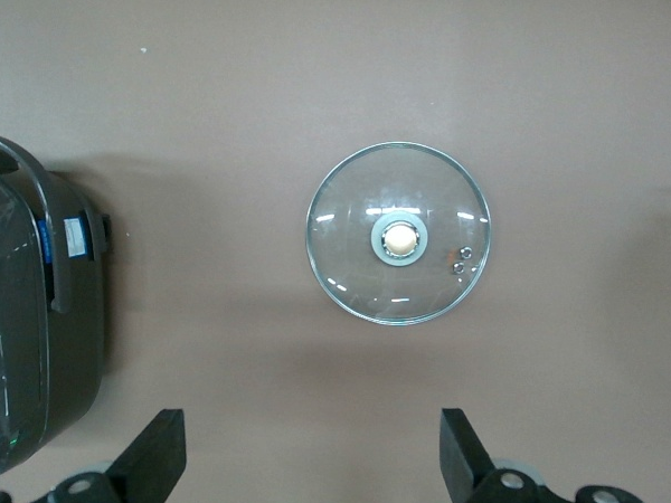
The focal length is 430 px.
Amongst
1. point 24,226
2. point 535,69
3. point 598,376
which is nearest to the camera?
point 24,226

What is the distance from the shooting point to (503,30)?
530 mm

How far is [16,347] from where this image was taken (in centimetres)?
43.5

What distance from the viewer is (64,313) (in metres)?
0.48

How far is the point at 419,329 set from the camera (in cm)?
58.2

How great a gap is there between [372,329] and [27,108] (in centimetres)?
55.5

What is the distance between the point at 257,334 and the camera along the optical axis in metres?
0.60

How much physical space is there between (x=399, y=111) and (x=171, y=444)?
496 millimetres

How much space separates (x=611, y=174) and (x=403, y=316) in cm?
31.9

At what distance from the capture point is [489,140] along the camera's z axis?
1.792ft

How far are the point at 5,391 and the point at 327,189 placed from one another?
0.41 metres

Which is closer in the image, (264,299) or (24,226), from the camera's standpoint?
(24,226)

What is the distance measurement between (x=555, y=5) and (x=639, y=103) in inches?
6.26

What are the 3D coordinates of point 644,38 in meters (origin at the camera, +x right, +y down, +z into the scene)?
(0.374, -0.258, 0.518)

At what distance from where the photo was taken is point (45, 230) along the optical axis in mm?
457

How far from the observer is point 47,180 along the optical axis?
46.4cm

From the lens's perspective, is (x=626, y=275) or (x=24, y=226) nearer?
(x=24, y=226)

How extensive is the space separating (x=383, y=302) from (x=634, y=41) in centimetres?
44.5

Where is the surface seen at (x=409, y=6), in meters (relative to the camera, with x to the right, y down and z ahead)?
(0.092, -0.305, 0.535)

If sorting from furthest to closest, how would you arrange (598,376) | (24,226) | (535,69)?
(598,376) → (535,69) → (24,226)

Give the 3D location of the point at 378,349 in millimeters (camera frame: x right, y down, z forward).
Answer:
(59, 134, 590)

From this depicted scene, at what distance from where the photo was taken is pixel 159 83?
57.1 centimetres

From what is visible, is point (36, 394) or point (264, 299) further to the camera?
point (264, 299)
